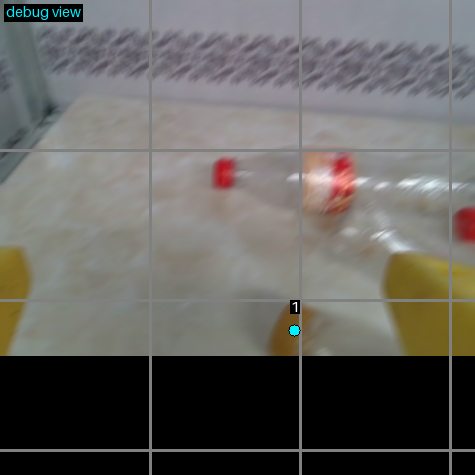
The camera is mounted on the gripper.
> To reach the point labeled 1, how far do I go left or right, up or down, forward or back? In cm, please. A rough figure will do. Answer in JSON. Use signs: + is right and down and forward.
{"right_cm": 6, "down_cm": 14, "forward_cm": 9}
